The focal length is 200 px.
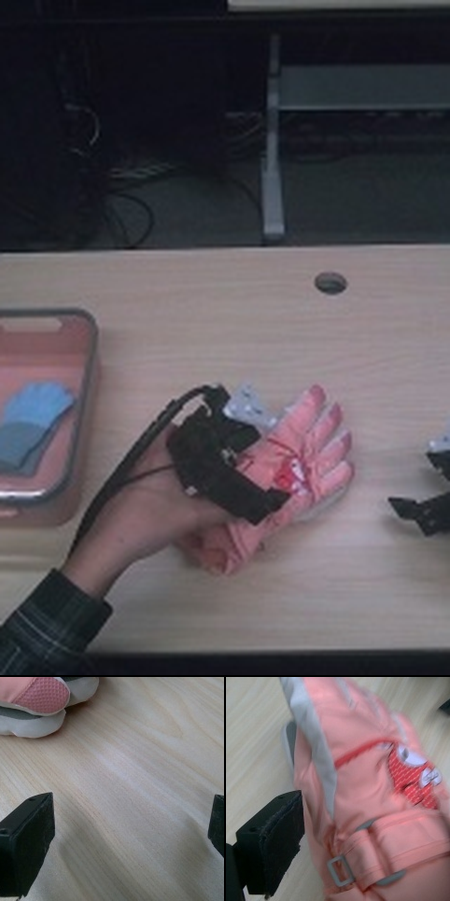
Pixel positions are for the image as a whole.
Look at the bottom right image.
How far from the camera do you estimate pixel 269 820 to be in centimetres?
7.3

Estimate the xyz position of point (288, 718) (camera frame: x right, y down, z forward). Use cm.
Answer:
(-5.3, -7.8, 23.2)

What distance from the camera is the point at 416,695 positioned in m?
0.230

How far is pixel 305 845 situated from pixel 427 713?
0.629ft

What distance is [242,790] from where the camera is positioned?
0.207 m

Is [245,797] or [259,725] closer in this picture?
[245,797]

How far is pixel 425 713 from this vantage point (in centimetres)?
22.0

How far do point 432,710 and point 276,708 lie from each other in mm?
178

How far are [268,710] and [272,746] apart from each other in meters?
0.048

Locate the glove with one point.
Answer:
(377, 770)

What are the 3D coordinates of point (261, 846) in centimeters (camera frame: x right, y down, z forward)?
(-2.3, 1.8, 6.6)

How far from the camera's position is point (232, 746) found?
225mm

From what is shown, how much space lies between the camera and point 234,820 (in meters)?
0.198

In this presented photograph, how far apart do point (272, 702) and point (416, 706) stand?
0.166m

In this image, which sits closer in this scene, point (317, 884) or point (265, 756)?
point (317, 884)

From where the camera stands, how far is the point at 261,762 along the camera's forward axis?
216 mm

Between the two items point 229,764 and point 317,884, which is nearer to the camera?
point 317,884

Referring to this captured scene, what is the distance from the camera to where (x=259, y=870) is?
0.067 metres
